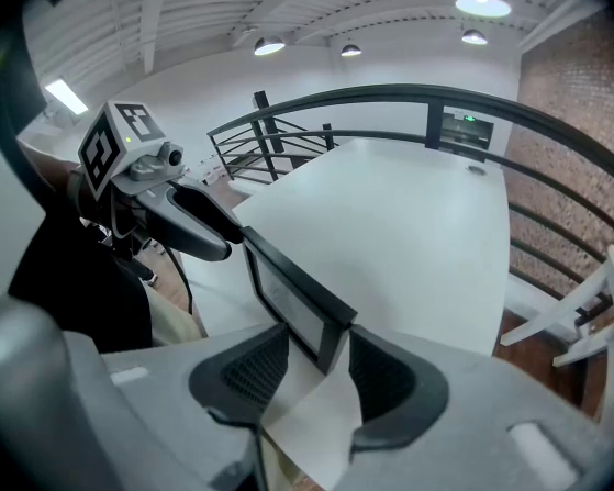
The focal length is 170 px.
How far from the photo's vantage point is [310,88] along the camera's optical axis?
3.510 m

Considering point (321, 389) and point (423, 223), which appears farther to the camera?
point (423, 223)

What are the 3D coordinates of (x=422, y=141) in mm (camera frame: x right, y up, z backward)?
(502, 461, -558)

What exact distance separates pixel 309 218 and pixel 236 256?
16.4cm

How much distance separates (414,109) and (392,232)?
4.758 metres

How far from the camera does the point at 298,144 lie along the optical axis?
11.303 ft

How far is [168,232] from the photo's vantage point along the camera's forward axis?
124 millimetres

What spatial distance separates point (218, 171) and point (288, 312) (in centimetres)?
407.6

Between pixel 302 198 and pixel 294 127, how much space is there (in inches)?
159.48

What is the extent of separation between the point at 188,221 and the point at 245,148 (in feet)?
11.985

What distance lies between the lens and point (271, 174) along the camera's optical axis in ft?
5.243

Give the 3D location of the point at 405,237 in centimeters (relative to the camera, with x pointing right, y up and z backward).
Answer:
(16.2, 1.2, -24.5)

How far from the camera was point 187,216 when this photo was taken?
5.26 inches

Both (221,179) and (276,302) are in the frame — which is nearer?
(276,302)

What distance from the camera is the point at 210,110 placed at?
2609mm

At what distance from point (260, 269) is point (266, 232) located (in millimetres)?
183

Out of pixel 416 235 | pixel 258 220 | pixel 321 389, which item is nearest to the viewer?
pixel 321 389

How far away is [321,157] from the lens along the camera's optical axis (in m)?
0.557

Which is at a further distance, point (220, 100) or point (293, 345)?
point (220, 100)

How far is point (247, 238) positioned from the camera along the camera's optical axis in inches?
6.72

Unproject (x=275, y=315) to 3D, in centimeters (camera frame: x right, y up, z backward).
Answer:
(-4.0, -8.8, -19.8)

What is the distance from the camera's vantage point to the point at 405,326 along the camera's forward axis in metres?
0.164

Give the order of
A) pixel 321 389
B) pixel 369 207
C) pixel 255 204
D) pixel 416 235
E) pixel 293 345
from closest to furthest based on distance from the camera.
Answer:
pixel 321 389 < pixel 293 345 < pixel 416 235 < pixel 369 207 < pixel 255 204
